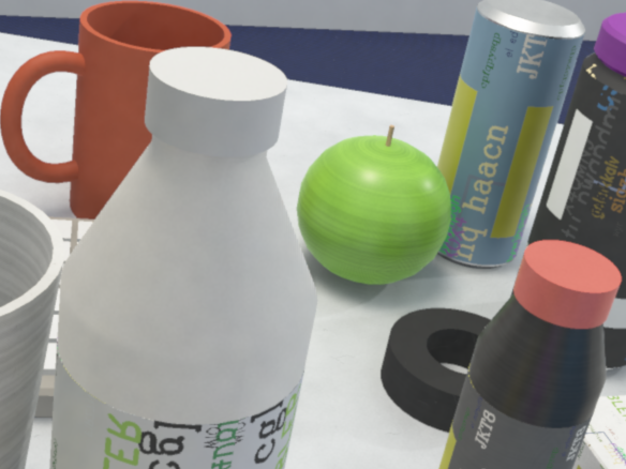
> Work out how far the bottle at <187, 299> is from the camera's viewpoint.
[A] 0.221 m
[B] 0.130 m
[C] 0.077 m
A
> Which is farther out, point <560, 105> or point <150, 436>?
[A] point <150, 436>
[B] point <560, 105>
B
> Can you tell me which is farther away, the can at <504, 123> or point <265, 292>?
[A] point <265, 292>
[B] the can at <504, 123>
B
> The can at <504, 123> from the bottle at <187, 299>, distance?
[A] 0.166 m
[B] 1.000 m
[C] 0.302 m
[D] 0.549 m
C
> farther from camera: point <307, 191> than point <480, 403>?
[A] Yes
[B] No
A
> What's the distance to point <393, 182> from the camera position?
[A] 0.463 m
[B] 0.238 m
A
